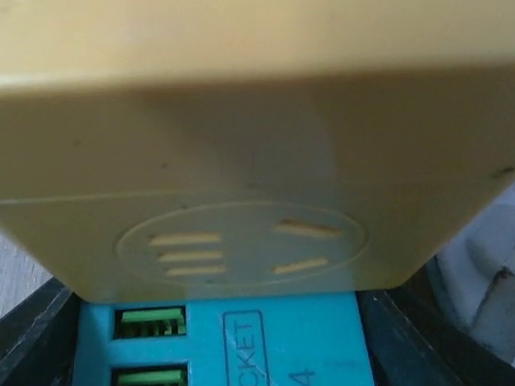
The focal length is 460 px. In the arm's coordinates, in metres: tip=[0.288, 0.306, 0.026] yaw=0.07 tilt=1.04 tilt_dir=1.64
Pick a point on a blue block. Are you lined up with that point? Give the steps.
Blue block: pixel (261, 354)
Where the gripper would land if lowered straight down: (222, 291)
Offset right in the image ≈ 0.005 m
Offset up in the image ≈ -0.014 m
Image right, in the arm's axes = (cos(yaw), sin(yaw)) = (cos(0.07), sin(0.07)) = (0.998, 0.070)
Image up, in the arm's axes = (-sin(yaw), cos(yaw)) = (-0.070, 0.998)
Move = offset right × image right + offset up × image up = 0.005 × (0.998, 0.070) + (-0.014) × (-0.070, 0.998) = (0.006, -0.014) m
New position = tip + move = (0.288, 0.306) + (0.006, -0.014) = (0.294, 0.292) m
Distance to move = √(0.006² + (-0.014)²) = 0.015 m
Lined up (within 0.02 m)? 0.015 < 0.02, so yes
